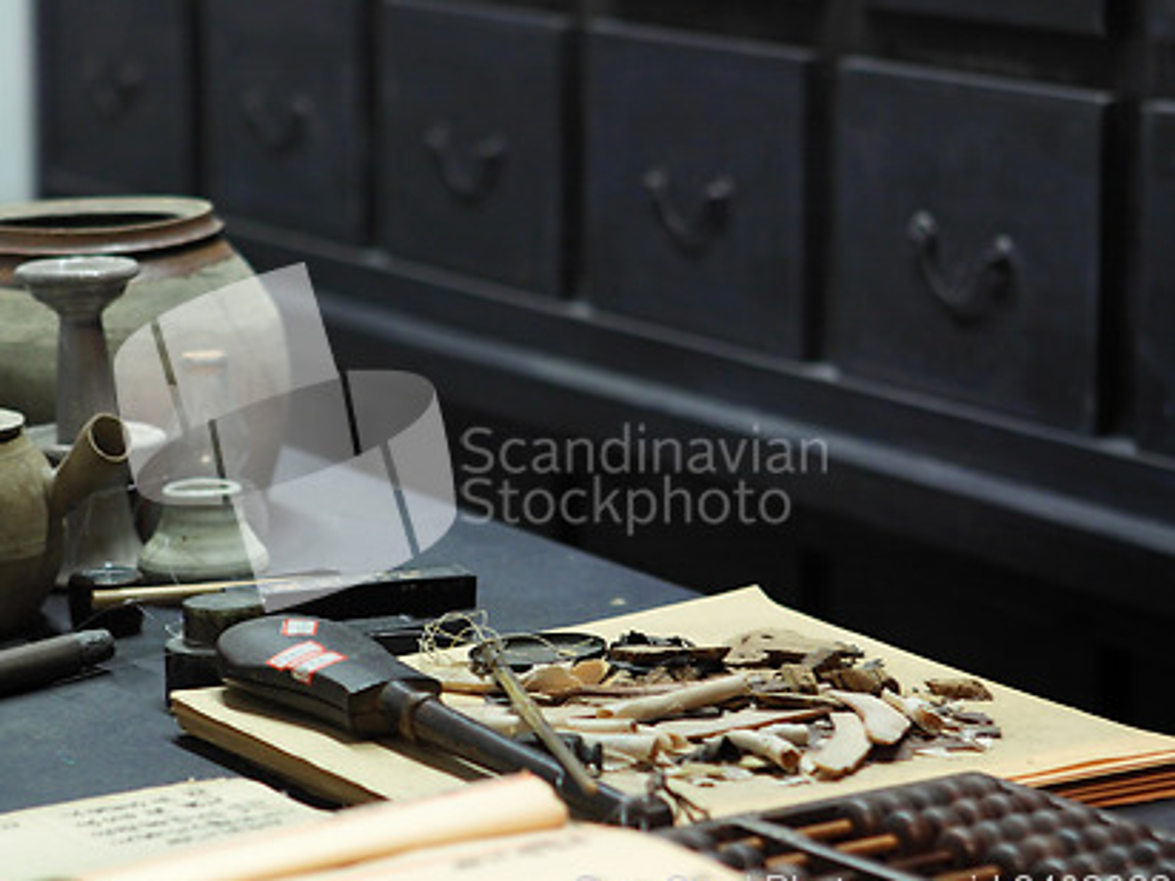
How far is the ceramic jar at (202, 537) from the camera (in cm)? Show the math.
Opposite edges: (139, 557), (268, 557)
Actual span: about 7.2 cm
Span in pixels = 268 - 139 = 129 px
Focal length: about 4530 px
Distance from the camera = focal length * actual span / span in pixels = 4530 * 7.2 / 129 = 252.8 cm
